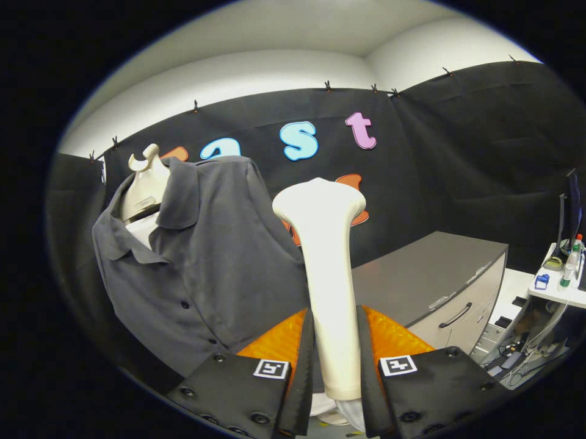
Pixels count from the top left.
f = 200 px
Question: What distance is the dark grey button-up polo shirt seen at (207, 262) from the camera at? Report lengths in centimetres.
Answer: 30.2

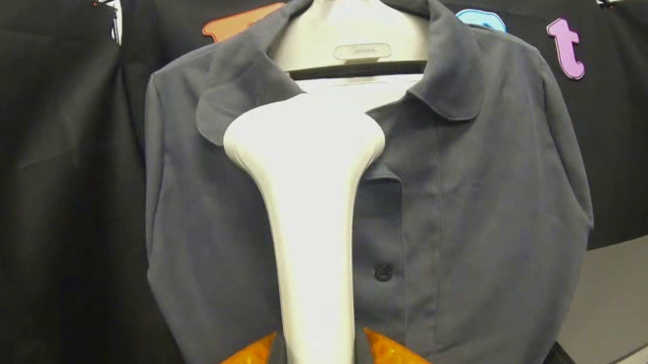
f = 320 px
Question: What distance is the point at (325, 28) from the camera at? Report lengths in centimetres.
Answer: 25.9

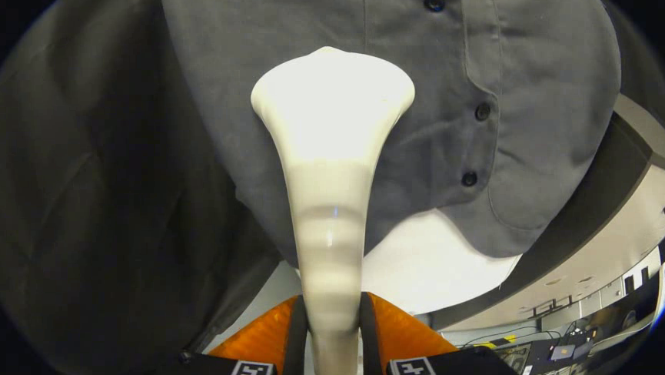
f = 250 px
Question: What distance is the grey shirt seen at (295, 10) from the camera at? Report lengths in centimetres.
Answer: 13.7

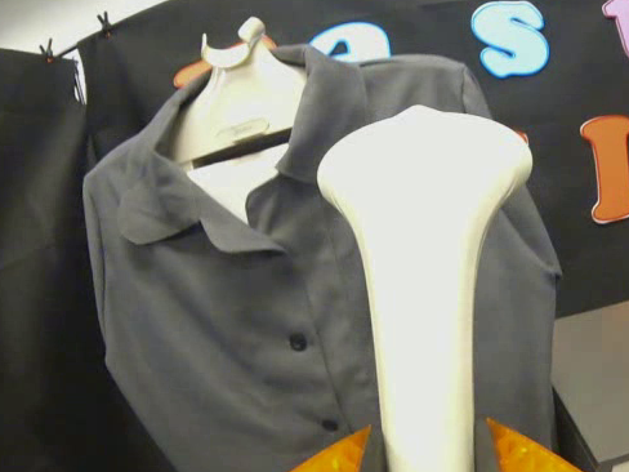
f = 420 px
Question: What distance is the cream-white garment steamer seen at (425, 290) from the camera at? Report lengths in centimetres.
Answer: 12.6

